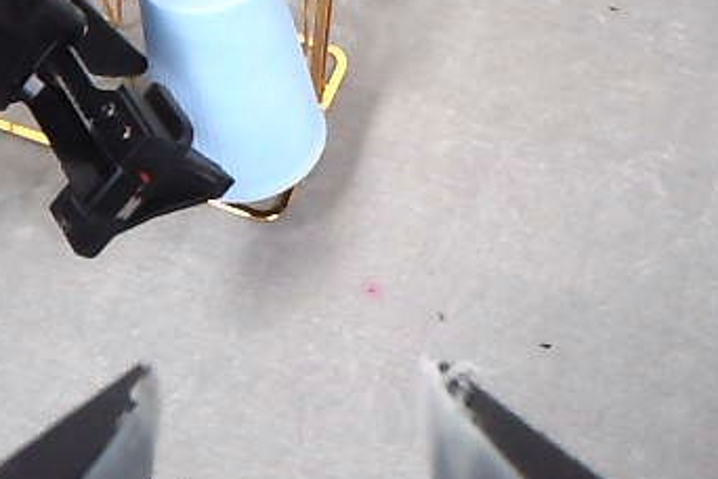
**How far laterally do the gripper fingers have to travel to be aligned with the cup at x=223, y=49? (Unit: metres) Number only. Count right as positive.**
-0.033

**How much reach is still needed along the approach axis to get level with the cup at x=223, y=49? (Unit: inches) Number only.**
10.1

